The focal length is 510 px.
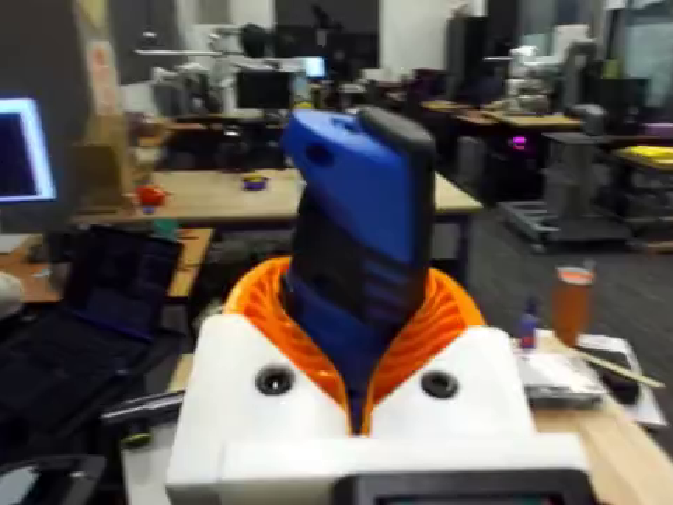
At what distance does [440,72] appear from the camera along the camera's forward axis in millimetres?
7622

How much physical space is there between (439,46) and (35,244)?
7.05 meters

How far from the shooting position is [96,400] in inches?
37.17

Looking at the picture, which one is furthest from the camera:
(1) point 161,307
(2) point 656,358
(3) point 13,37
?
(2) point 656,358

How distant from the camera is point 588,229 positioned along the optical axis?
4529 millimetres

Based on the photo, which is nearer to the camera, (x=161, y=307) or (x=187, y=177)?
(x=161, y=307)

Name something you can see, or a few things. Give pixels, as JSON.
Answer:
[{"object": "phone case", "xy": [361, 239]}]

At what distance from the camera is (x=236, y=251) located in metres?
3.32

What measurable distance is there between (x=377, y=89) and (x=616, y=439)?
731.6cm

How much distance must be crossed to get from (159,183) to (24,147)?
1.15 metres

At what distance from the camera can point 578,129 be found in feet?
17.24

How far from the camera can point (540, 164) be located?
5.65m

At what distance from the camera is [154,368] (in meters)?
1.02

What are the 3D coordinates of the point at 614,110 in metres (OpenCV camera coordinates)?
(2.878, -1.475, 5.263)

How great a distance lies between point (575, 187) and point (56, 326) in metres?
4.39

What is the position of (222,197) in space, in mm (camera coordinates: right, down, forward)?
(-584, -284, 2622)

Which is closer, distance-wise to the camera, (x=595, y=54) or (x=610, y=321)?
(x=610, y=321)

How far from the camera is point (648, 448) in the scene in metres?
0.78
